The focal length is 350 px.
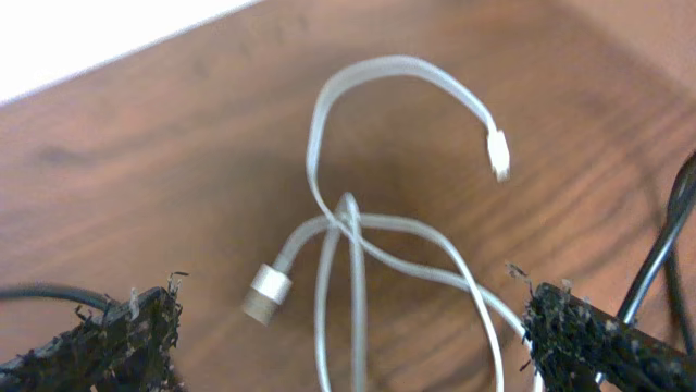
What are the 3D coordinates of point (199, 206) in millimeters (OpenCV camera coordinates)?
(-89, 7, 216)

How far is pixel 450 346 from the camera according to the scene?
0.173m

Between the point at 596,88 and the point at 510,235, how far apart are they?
0.129 metres

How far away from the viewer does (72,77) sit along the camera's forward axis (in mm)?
270

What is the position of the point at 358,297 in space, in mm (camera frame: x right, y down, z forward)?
(7, 55, 186)

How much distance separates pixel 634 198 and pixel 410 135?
13.3cm

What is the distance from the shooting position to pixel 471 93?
241mm

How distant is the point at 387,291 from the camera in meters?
0.187

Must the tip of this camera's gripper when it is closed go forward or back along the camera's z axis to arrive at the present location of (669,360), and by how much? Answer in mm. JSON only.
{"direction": "back", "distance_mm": 38}

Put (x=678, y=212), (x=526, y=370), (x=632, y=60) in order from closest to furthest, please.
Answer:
(x=526, y=370), (x=678, y=212), (x=632, y=60)

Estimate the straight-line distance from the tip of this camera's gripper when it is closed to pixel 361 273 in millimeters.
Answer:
98

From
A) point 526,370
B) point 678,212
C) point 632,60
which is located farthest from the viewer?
point 632,60

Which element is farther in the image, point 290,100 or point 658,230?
point 290,100

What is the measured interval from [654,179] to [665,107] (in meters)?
0.058

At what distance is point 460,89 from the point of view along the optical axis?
9.54 inches

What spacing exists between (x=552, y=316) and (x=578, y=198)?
0.148 m

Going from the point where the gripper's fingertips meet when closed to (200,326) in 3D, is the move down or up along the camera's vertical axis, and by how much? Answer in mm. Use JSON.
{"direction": "down", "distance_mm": 35}

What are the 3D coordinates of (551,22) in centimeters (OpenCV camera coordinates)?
(15.8, -13.1, 26.6)

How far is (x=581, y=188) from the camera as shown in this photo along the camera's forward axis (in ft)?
0.674

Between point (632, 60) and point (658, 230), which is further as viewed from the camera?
point (632, 60)

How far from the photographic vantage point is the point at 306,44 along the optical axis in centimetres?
27.1

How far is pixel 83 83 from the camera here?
0.267m

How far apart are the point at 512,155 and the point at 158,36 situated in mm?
281

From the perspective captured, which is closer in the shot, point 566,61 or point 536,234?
point 536,234

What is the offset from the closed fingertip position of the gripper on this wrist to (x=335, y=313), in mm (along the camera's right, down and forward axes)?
(-5, 27, 89)

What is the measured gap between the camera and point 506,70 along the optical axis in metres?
0.248

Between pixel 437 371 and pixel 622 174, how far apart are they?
15.9 cm
